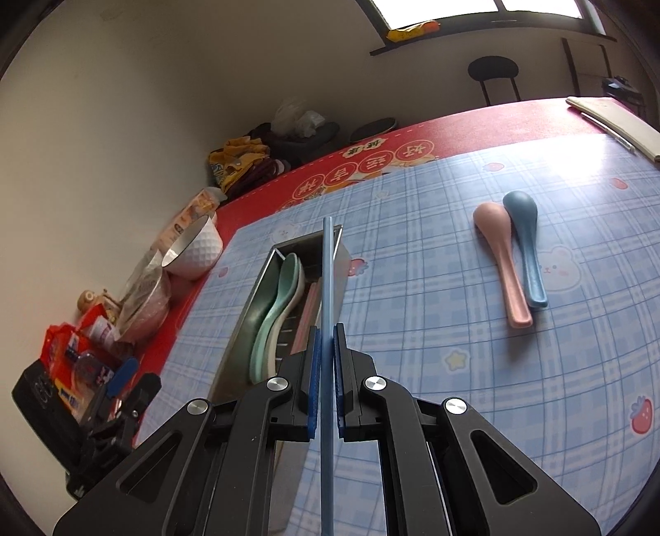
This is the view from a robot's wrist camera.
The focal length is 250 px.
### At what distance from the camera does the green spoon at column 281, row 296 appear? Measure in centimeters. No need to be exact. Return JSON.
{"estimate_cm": 26}

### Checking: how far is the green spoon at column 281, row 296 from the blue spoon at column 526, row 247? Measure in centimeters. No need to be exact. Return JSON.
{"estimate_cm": 24}

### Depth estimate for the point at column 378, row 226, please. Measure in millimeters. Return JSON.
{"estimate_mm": 288}

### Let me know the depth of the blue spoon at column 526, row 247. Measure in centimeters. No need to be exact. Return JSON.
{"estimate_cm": 16}

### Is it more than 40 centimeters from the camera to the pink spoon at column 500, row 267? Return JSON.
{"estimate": false}

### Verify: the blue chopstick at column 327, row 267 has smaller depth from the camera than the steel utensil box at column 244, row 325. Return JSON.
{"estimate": true}

